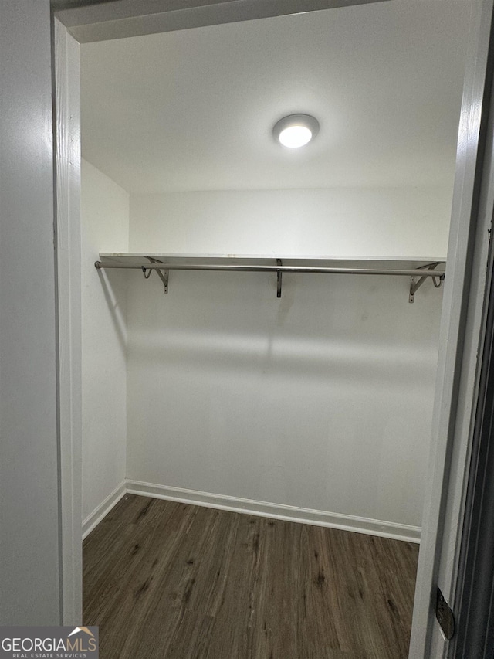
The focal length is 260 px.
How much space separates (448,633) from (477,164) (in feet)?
2.54

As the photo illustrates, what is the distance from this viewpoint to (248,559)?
158 cm

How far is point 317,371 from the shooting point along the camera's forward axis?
184 centimetres

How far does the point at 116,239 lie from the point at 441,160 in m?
2.01

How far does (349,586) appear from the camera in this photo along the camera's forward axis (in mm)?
1447

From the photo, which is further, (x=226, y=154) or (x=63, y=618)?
(x=226, y=154)

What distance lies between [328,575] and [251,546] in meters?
0.47

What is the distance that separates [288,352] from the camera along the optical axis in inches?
73.4

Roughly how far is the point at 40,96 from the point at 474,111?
79 centimetres

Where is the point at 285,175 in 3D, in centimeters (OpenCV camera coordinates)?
(24, -94, 162)

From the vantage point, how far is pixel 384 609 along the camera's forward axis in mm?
1341

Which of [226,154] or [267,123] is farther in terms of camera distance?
[226,154]

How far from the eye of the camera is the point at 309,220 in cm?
179

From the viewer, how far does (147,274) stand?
187 centimetres

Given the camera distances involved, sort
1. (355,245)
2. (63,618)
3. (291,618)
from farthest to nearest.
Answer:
(355,245)
(291,618)
(63,618)

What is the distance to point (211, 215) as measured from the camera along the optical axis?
1.89m

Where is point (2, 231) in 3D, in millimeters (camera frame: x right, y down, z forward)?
(-401, -161, 433)

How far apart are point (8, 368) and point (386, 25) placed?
130 centimetres

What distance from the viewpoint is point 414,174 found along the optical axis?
155cm

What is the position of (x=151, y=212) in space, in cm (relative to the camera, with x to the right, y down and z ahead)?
(-71, -86, 196)

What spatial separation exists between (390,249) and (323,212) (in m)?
0.50

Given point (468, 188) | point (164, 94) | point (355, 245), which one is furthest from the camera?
point (355, 245)

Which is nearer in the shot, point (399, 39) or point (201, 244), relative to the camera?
point (399, 39)
